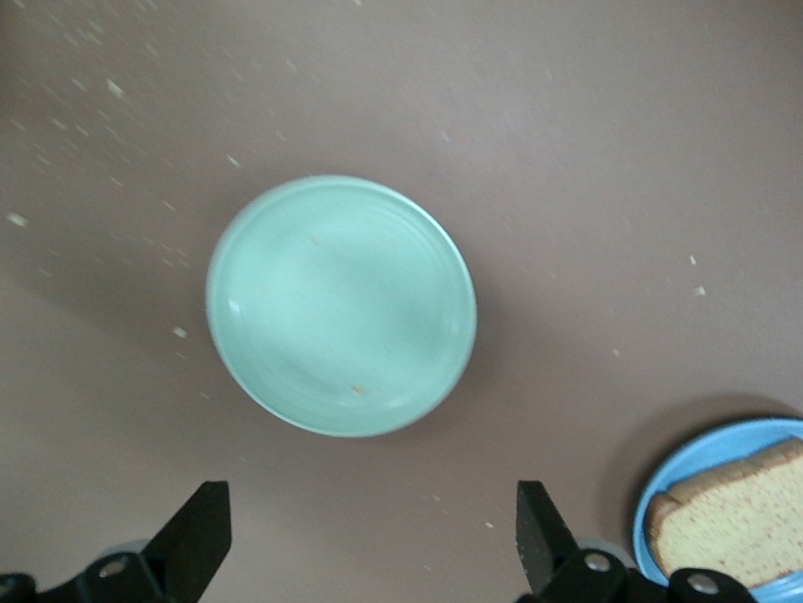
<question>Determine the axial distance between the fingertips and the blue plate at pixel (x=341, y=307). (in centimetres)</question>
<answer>22.0 centimetres</answer>
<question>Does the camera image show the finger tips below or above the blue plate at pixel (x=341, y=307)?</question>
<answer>below</answer>
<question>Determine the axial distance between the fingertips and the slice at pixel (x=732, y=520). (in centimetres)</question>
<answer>21.1 centimetres</answer>
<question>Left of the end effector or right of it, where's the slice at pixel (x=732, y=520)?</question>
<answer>right</answer>
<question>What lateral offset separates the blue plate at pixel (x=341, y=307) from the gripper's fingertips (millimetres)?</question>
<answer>40 millimetres to the left</answer>
